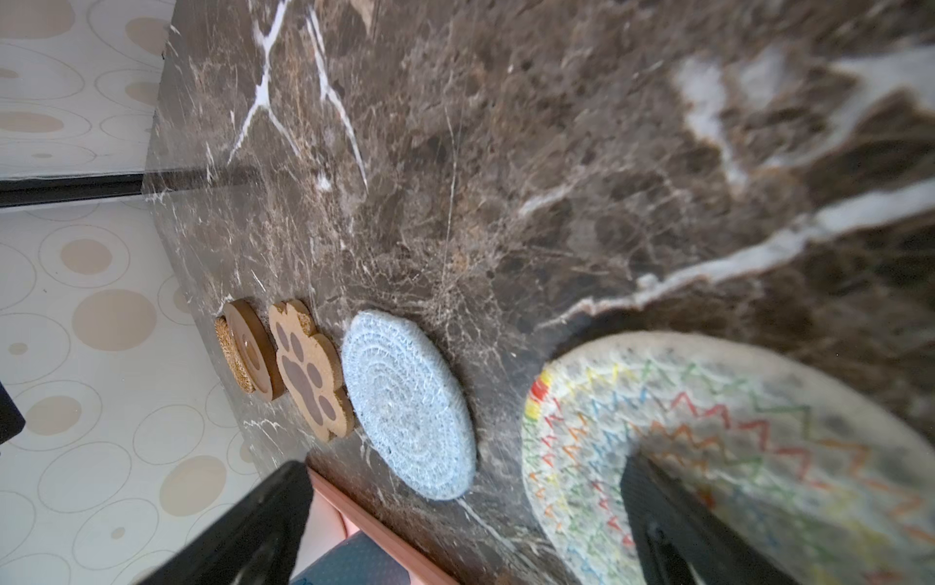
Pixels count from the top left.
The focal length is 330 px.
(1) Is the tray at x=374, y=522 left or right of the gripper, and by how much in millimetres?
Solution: left by 72
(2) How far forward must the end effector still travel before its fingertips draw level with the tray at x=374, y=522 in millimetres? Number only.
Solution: 96
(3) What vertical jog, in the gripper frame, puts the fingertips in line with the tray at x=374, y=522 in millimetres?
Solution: down by 187
